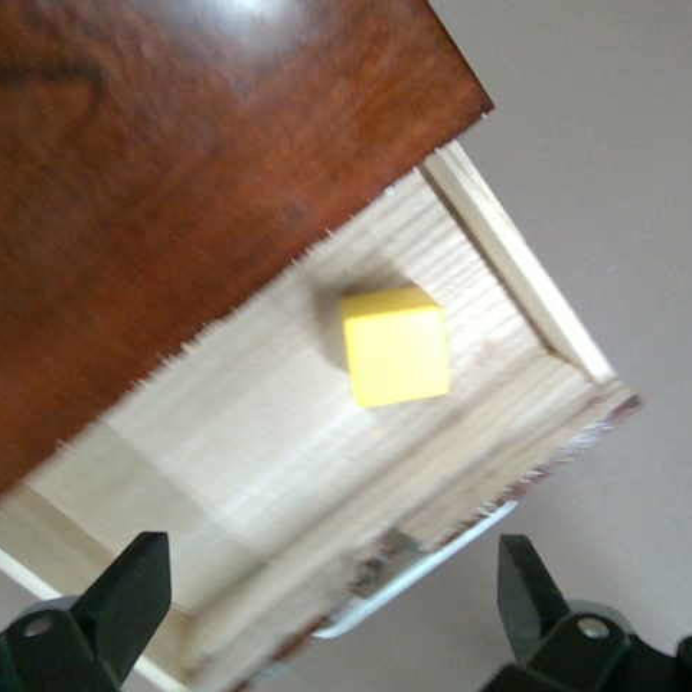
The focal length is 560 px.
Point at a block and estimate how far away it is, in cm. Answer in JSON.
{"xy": [394, 346], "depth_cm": 28.1}
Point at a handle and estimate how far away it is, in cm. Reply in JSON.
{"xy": [420, 568], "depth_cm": 30.9}
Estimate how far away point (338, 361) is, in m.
0.331
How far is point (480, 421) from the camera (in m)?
0.336
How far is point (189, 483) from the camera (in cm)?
34.1
